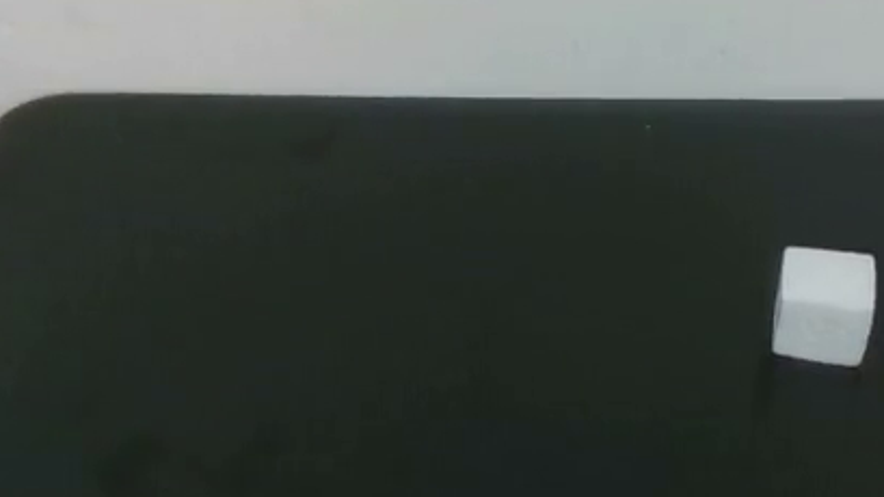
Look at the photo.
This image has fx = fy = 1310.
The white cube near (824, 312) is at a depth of 0.47 meters.
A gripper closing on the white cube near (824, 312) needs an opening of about 0.03 meters.
